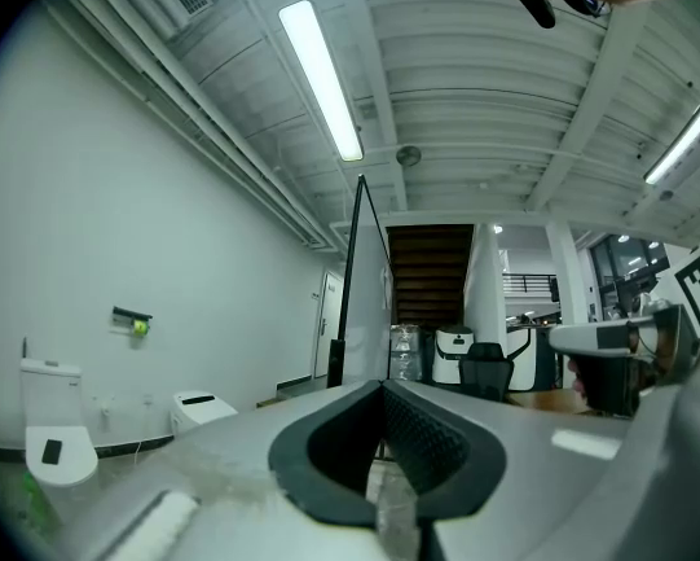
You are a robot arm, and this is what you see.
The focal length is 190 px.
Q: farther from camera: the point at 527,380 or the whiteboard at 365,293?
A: The point at 527,380 is the more distant one.
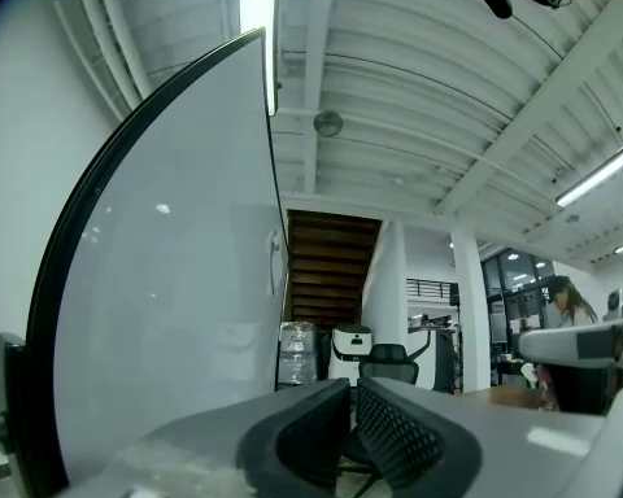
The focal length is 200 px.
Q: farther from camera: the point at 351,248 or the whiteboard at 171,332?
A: The point at 351,248 is the more distant one.
